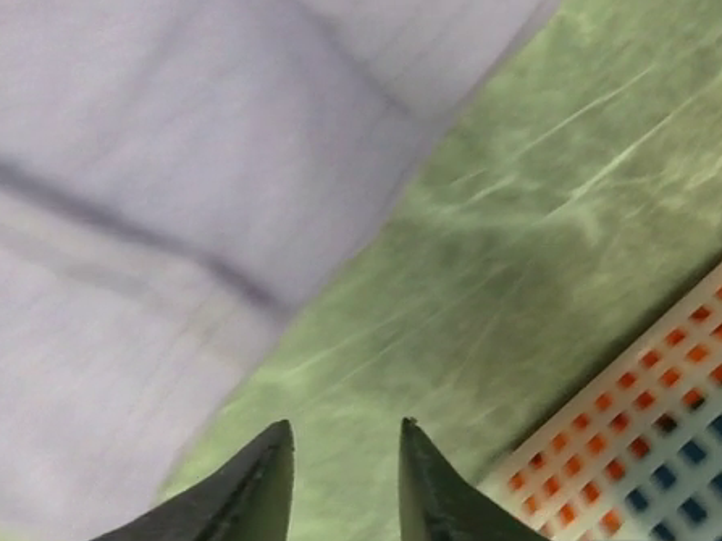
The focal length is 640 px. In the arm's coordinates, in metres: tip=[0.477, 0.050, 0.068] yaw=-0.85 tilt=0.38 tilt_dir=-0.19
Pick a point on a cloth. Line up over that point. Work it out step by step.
Cloth: pixel (107, 175)
Where the gripper would land: (300, 327)
Gap right in the image: about -0.042 m
Gap up in the image: about 0.051 m
Image right, in the arm's axes = (cos(yaw), sin(yaw)) = (cos(-0.85), sin(-0.85)) = (0.660, -0.751)
Image up, in the arm's axes = (-sin(yaw), cos(yaw)) = (0.751, 0.660)
Move = gap right * image right + gap up * image up = -0.042 * (0.660, -0.751) + 0.051 * (0.751, 0.660) = (0.011, 0.065) m
Goal = tip + move = (0.477, 0.050) + (0.011, 0.065) = (0.488, 0.115) m
Length of the move = sqrt(0.011^2 + 0.065^2) = 0.066 m
Lined up before moving (within 0.02 m)? 0.066 >= 0.02, so no
